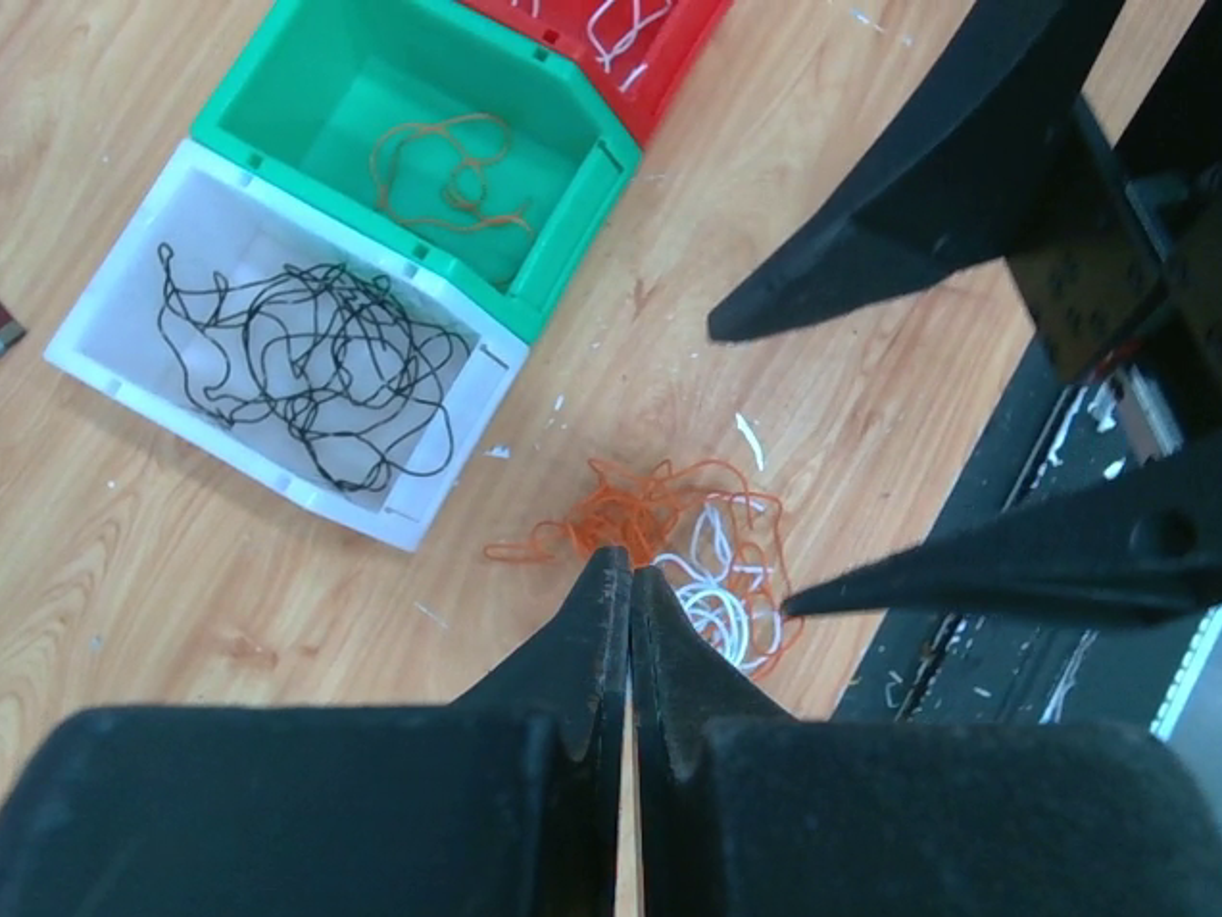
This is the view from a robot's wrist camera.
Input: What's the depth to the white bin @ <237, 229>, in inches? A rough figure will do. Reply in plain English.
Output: Seen from the camera, the white bin @ <237, 229> lies at a depth of 17 inches.
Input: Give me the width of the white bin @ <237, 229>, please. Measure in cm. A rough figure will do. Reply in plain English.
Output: Width-wise, the white bin @ <237, 229> comes in at 12 centimeters.
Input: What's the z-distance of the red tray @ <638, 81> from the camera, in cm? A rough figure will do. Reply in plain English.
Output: The camera sees the red tray @ <638, 81> at a depth of 42 centimeters.
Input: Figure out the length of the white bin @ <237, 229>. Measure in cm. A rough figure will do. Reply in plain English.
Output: The estimate for the length of the white bin @ <237, 229> is 19 centimeters.
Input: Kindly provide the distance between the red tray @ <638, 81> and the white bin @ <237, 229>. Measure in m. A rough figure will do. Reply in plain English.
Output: Measured in 3D, the distance from the red tray @ <638, 81> to the white bin @ <237, 229> is 0.22 meters.
